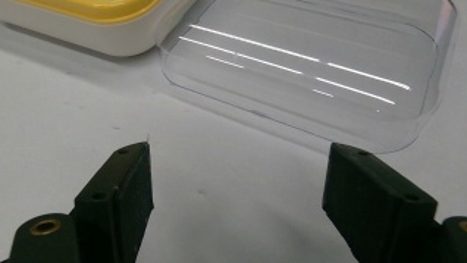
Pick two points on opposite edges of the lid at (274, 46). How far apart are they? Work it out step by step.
Real size ≈ 14.0 cm
Endpoints: (173, 29), (441, 76)
Apparent size = √((441 − 173)² + (76 − 29)²) = 272 px
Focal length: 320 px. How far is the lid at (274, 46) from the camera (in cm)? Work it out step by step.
Distance from the camera = focal length × real size / apparent size = 320 × 14.0 / 272 = 16.5 cm
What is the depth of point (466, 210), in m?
0.117
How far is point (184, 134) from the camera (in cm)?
14.7
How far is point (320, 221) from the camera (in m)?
0.119
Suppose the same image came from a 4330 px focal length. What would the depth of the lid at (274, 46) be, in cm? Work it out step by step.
Distance from the camera = focal length × real size / apparent size = 4330 × 14.0 / 272 = 222.9 cm
